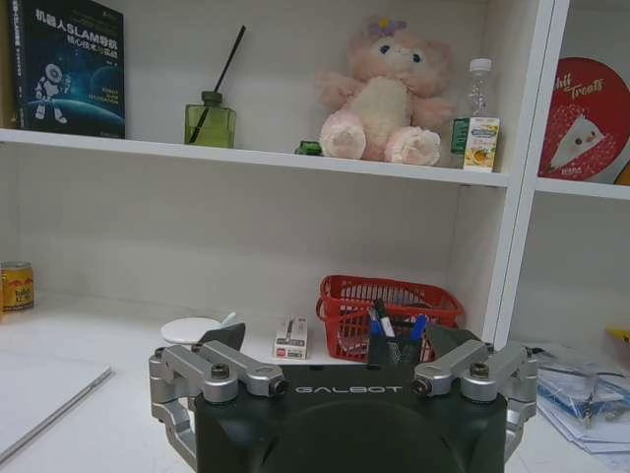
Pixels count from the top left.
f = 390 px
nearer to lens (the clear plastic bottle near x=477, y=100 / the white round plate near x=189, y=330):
the white round plate
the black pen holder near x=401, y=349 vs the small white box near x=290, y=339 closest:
the black pen holder
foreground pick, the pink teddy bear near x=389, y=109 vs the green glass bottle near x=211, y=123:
the pink teddy bear
